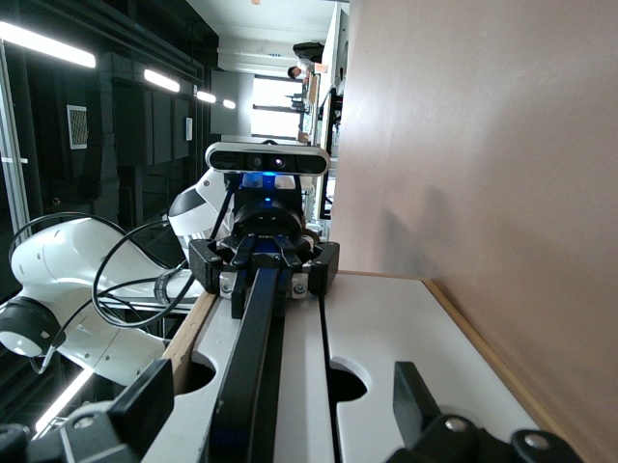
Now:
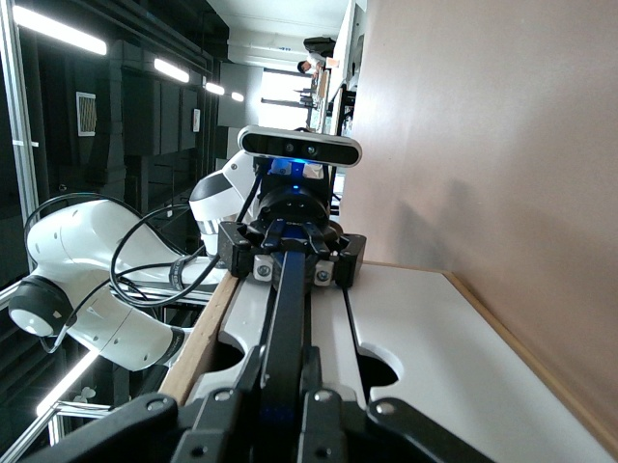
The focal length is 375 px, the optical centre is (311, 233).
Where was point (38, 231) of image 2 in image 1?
[21, 253]
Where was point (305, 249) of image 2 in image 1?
[277, 263]
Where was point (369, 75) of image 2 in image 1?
[353, 82]
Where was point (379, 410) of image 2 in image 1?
on the gripper
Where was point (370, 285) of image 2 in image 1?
[346, 296]
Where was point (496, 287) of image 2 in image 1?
[470, 294]
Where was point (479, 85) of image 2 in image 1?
[450, 94]
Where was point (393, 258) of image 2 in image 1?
[379, 265]
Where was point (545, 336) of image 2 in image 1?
[512, 342]
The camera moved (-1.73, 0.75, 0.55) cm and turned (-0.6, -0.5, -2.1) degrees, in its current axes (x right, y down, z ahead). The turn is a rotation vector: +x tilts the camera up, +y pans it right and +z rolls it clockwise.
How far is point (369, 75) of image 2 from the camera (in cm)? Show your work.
Match in image 1: (353, 82)
Lens distortion: small
With the camera's turn undone = (353, 82) rotated by (0.6, 0.5, 2.1) degrees = (362, 79)
Parallax in x = 362 - 369 = -7 px, too small to triangulate
Estimated depth ≈ 106.5 cm
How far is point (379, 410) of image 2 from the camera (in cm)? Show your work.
Match in image 1: it moves with the camera, so can't triangulate
Estimated depth ≈ 10.9 cm
